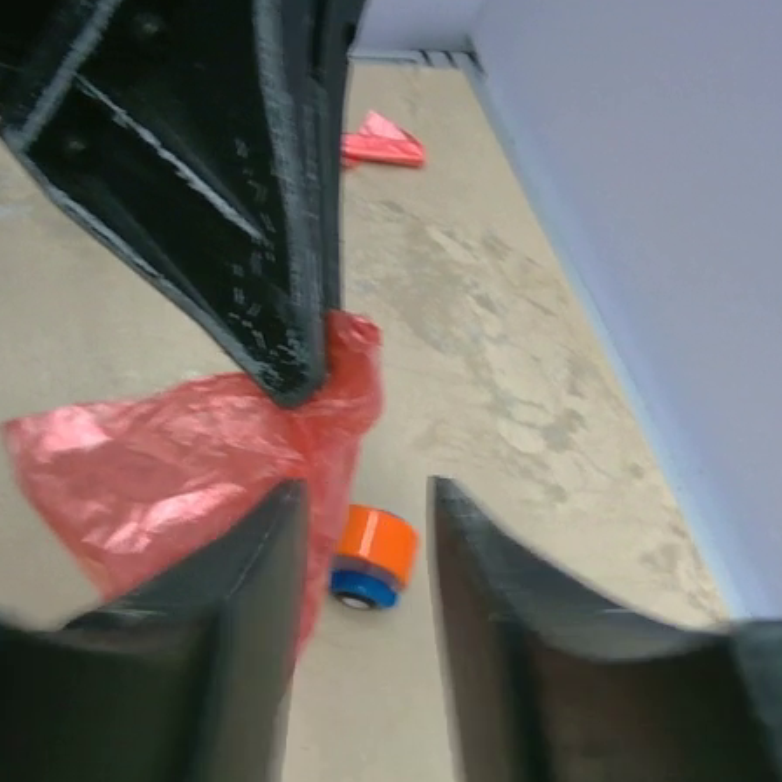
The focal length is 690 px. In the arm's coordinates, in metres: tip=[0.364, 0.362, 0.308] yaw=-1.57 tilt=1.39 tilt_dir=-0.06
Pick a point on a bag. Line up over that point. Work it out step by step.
Bag: at (154, 470)
Spot straight below the gripper: (348, 510)
Offset right in the image ≈ -0.044 m
Offset up in the image ≈ 0.003 m
Image right, in the arm's axes = (cos(yaw), sin(yaw)) = (cos(-1.57), sin(-1.57)) = (0.001, -1.000)
Image up, in the arm's axes = (-sin(yaw), cos(yaw)) = (1.000, 0.001)
Move = offset right · image right + offset up · image up = -0.044 · (0.001, -1.000) + 0.003 · (1.000, 0.001) = (0.003, 0.044) m
Target = tip + move = (0.364, 0.362) + (0.003, 0.044) = (0.367, 0.406) m
Length of the move = √(0.003² + 0.044²) = 0.044 m
Lined up before moving (within 0.02 m)? 0.044 ≥ 0.02, so no
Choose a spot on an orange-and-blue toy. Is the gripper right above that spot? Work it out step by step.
Orange-and-blue toy: at (374, 557)
Spot straight below the gripper: (348, 510)
Offset right in the image ≈ 0.079 m
Offset up in the image ≈ 0.060 m (as if seen from straight overhead; perspective puts the point's pixel below the landing spot)
Image right, in the arm's axes = (cos(yaw), sin(yaw)) = (cos(-1.57), sin(-1.57)) = (0.001, -1.000)
Image up, in the arm's axes = (-sin(yaw), cos(yaw)) = (1.000, 0.001)
Move = offset right · image right + offset up · image up = 0.079 · (0.001, -1.000) + 0.060 · (1.000, 0.001) = (0.060, -0.079) m
Target = tip + move = (0.364, 0.362) + (0.060, -0.079) = (0.424, 0.283) m
Length of the move = √(0.060² + (-0.079)²) = 0.099 m
Lined up (within 0.02 m)? 0.099 ≥ 0.02, so no
